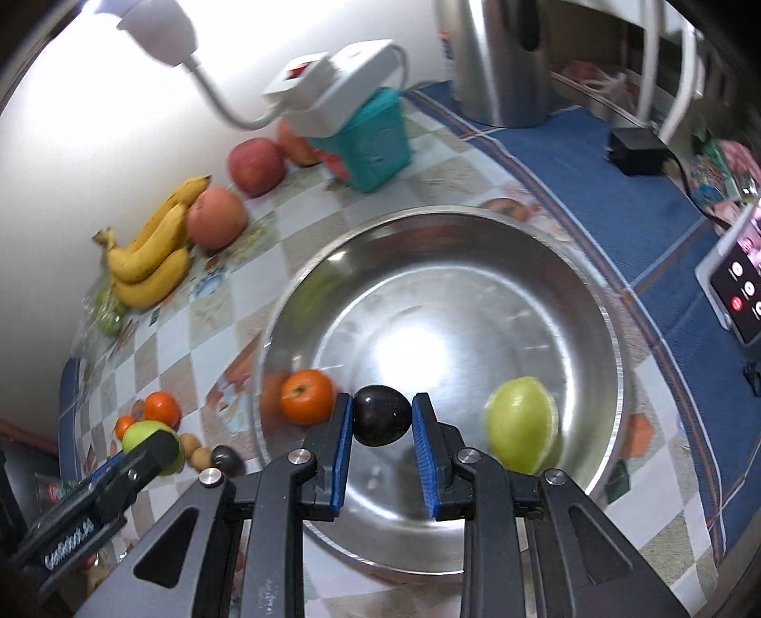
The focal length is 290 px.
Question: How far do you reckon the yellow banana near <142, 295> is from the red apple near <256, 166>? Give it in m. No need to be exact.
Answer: They're about 0.23 m apart.

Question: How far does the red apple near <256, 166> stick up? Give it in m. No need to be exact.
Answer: Its top is 0.06 m up.

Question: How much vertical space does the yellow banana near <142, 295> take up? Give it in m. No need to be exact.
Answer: It's 0.04 m tall.

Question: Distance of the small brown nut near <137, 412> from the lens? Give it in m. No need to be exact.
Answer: Estimated at 0.26 m.

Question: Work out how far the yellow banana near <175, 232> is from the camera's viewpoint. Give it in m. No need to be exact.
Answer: It's about 0.27 m away.

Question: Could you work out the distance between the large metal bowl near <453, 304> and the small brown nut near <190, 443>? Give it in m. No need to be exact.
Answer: Estimated: 0.25 m.

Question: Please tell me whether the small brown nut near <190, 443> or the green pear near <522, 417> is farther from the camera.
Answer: The small brown nut, by depth.

